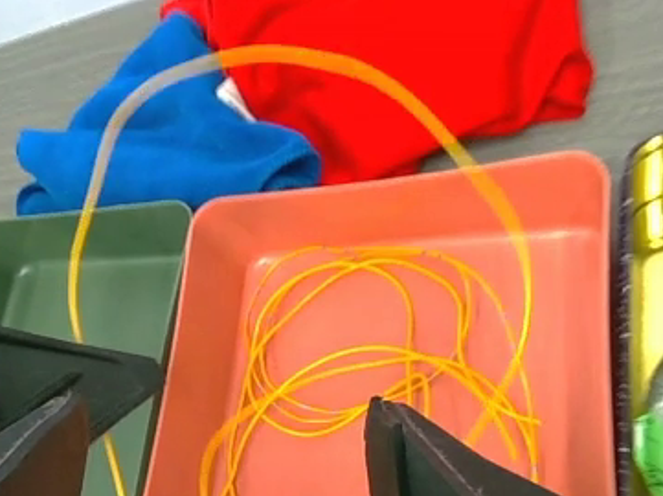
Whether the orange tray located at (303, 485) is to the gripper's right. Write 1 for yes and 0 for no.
1
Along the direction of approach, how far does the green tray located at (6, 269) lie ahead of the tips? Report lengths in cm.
Approximately 25.7 centimeters.
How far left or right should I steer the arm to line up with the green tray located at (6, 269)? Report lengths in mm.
Maybe 154 millimeters to the left.
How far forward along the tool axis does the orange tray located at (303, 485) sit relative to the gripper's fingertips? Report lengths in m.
Roughly 0.081 meters.
